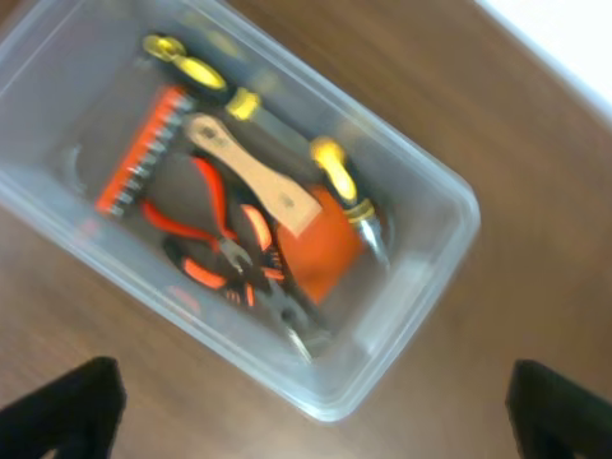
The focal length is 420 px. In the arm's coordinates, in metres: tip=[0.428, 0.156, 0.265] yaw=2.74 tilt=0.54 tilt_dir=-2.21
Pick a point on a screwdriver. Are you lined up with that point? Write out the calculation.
Screwdriver: pixel (328, 154)
Where the gripper would land: (273, 297)
Gap right in the picture ≈ 0.041 m
Gap up in the picture ≈ 0.118 m
Picture right, in the arm's axes = (cos(yaw), sin(yaw)) = (cos(2.74), sin(2.74)) = (-0.920, 0.391)
Picture up, in the arm's axes = (-sin(yaw), cos(yaw)) = (-0.391, -0.920)
Move = gap right × picture right + gap up × picture up = 0.041 × (-0.920, 0.391) + 0.118 × (-0.391, -0.920) = (-0.084, -0.093) m
Target = tip + move = (0.428, 0.156) + (-0.084, -0.093) = (0.344, 0.063) m
Length of the move = √((-0.084)² + (-0.093)²) = 0.125 m
Lined up (within 0.02 m)? 0.125 ≥ 0.02, so no
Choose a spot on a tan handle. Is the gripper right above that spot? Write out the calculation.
Tan handle: pixel (291, 205)
Where the gripper would land: (273, 297)
Gap right in the picture ≈ 0.014 m
Gap up in the picture ≈ 0.079 m
Picture right, in the arm's axes = (cos(yaw), sin(yaw)) = (cos(2.74), sin(2.74)) = (-0.920, 0.391)
Picture up, in the arm's axes = (-sin(yaw), cos(yaw)) = (-0.391, -0.920)
Move = gap right × picture right + gap up × picture up = 0.014 × (-0.920, 0.391) + 0.079 × (-0.391, -0.920) = (-0.044, -0.067) m
Target = tip + move = (0.428, 0.156) + (-0.044, -0.067) = (0.384, 0.089) m
Length of the move = √((-0.044)² + (-0.067)²) = 0.080 m
Lined up (within 0.02 m)? 0.080 ≥ 0.02, so no
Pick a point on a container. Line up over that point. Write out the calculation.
Container: pixel (8, 138)
Where the gripper would land: (273, 297)
Gap right in the picture ≈ -0.206 m
Gap up in the picture ≈ 0.123 m
Picture right, in the arm's axes = (cos(yaw), sin(yaw)) = (cos(2.74), sin(2.74)) = (-0.920, 0.391)
Picture up, in the arm's axes = (-sin(yaw), cos(yaw)) = (-0.391, -0.920)
Move = gap right × picture right + gap up × picture up = -0.206 × (-0.920, 0.391) + 0.123 × (-0.391, -0.920) = (0.141, -0.194) m
Target = tip + move = (0.428, 0.156) + (0.141, -0.194) = (0.569, -0.038) m
Length of the move = √(0.141² + (-0.194)²) = 0.240 m
Already lined up (within 0.02 m)? 0.240 ≥ 0.02, so no
